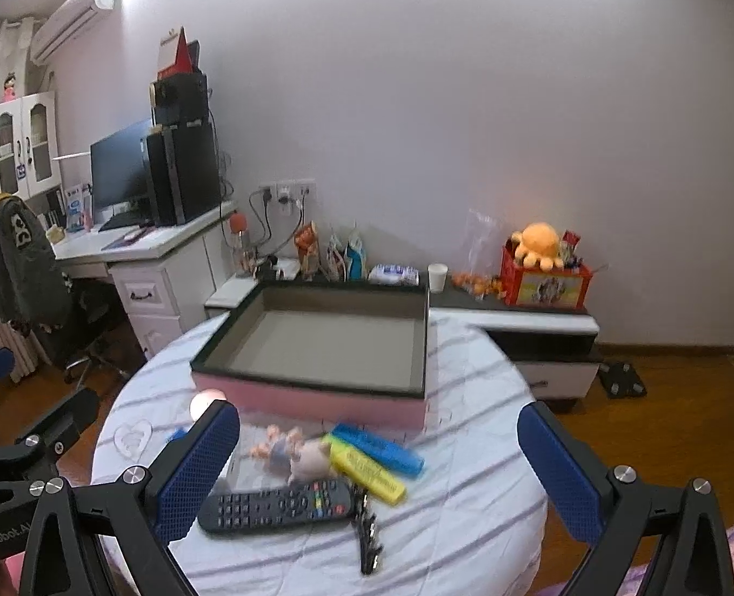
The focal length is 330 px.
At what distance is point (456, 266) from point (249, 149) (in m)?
0.993

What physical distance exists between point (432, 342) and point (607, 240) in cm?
120.3

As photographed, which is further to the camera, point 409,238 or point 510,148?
point 409,238

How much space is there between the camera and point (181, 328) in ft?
3.413

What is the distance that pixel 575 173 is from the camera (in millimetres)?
1062

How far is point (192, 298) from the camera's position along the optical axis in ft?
3.589

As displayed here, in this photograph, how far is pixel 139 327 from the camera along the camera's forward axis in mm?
1072

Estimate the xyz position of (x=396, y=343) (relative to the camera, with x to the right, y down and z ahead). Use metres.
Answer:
(0.042, 0.066, 0.474)

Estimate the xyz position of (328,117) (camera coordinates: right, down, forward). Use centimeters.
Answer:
(-15.1, -68.9, 113.6)

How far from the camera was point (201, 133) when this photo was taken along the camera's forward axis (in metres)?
1.068

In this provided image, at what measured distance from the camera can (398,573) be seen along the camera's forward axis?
0.654 feet

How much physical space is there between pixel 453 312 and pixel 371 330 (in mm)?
676

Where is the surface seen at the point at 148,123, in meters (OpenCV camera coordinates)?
(-0.936, -0.754, 1.058)

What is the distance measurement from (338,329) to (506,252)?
0.909 m

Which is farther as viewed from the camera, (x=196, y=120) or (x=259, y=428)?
(x=196, y=120)

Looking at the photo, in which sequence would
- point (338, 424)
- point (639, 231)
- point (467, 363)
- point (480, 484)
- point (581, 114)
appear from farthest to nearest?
point (639, 231), point (581, 114), point (467, 363), point (338, 424), point (480, 484)

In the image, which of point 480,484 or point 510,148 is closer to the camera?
point 480,484

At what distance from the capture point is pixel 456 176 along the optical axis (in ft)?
3.833

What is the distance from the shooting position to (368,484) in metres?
0.275

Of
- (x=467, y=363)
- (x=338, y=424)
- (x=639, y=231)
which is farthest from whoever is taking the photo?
(x=639, y=231)

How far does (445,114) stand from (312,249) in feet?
2.421

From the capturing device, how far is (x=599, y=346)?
4.576 feet

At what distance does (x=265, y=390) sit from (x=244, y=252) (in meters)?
1.042
